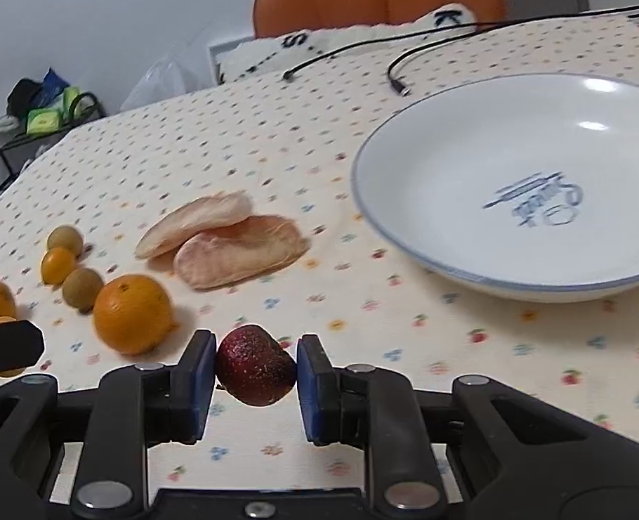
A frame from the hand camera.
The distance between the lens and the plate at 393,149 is 305 millimeters.
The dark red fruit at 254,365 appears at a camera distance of 130 millimeters.
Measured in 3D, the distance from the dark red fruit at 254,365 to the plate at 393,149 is 207 millimeters.
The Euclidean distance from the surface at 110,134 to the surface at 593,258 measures 529 millimeters.
